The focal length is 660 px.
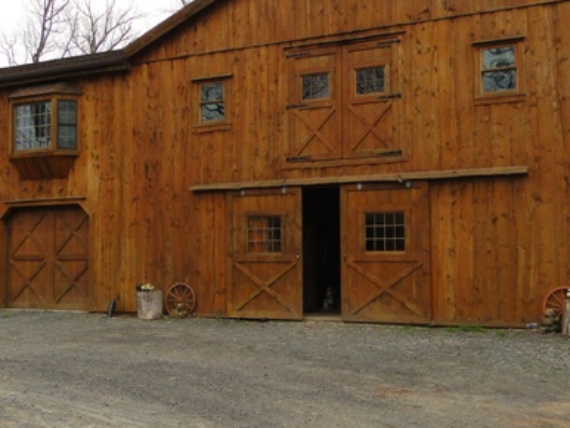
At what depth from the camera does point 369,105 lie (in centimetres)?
1239

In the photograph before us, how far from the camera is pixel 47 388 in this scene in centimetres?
729

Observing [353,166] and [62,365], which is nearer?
[62,365]

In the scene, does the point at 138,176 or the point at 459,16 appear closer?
the point at 459,16

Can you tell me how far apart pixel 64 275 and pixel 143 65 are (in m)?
5.11

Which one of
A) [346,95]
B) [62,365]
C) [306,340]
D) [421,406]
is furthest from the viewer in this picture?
[346,95]

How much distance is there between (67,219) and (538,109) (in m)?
10.3

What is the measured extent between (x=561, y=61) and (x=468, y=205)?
2.87 metres

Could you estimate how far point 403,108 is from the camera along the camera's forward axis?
39.9ft

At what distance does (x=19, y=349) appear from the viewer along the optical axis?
1010cm

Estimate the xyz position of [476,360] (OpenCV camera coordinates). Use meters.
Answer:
(2.53, 1.95, 8.82)

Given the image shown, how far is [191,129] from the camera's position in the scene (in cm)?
1382

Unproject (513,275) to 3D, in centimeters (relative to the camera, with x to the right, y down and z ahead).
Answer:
(386, 104, 1125)

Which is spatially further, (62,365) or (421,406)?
(62,365)

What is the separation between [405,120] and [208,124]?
4.07m

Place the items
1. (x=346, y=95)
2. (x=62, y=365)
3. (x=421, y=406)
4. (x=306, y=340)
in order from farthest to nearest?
1. (x=346, y=95)
2. (x=306, y=340)
3. (x=62, y=365)
4. (x=421, y=406)

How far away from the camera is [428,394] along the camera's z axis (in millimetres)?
6989

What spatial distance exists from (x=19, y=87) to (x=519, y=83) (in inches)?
438

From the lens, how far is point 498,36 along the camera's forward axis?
11.6m

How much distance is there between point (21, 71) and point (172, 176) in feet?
16.7

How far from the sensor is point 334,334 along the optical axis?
11236 mm

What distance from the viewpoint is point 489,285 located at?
11.4 meters

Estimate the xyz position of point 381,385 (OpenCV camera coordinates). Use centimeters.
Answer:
(108, 192, 743)
